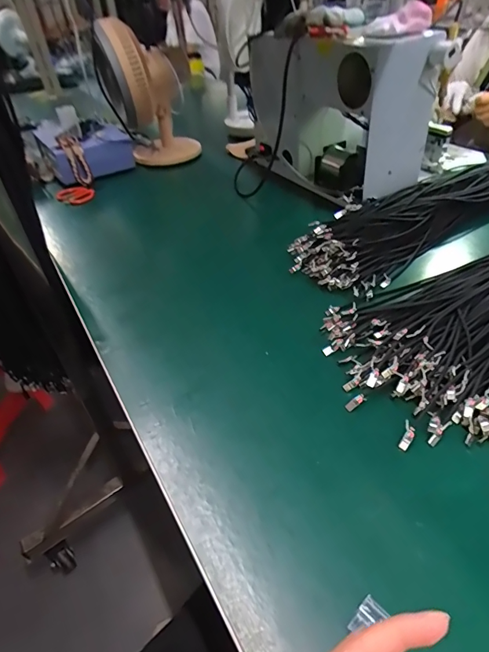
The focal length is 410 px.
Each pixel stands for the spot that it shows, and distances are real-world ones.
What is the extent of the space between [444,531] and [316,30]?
0.85 metres

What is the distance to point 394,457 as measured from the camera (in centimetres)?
41.3

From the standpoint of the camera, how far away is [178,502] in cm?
39.4

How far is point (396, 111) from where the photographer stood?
71.0 cm

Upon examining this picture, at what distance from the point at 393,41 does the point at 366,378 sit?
0.53 metres

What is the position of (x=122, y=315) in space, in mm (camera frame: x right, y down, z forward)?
(-186, -16, 624)

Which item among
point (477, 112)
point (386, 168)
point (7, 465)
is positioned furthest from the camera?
point (7, 465)

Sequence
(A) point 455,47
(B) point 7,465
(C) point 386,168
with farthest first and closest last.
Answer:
1. (B) point 7,465
2. (C) point 386,168
3. (A) point 455,47

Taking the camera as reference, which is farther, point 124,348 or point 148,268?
point 148,268

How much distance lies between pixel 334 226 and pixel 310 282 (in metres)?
0.13

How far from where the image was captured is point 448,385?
449mm

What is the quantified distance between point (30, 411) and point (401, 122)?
113.7 centimetres

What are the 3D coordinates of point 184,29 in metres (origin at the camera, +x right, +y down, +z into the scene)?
(-0.304, -1.503, 2.078)

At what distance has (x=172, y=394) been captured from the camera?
0.50m

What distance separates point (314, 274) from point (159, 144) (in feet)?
2.60

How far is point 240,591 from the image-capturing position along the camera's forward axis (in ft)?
1.09

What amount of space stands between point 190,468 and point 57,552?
0.81 meters

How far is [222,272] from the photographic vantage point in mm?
1296

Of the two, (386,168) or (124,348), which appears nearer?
(124,348)

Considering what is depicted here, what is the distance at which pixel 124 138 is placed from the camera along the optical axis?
1066 mm

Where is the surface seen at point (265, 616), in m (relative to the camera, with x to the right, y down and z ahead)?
(0.016, 0.226, 0.319)

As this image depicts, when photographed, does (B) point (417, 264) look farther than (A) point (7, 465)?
No

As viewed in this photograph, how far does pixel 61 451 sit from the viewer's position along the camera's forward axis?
45.57 inches
